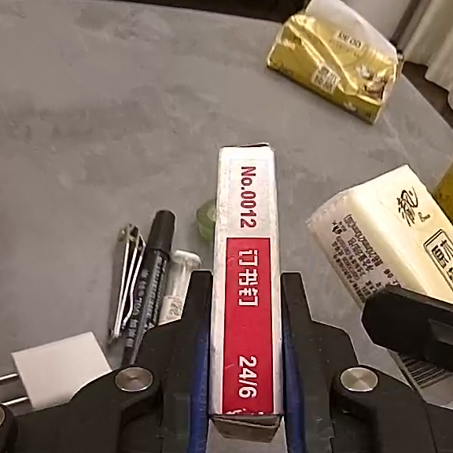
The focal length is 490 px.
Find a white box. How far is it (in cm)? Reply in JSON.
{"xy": [245, 392], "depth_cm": 8.6}
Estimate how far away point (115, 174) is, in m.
0.323
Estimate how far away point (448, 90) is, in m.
1.803
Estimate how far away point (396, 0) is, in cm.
175.1
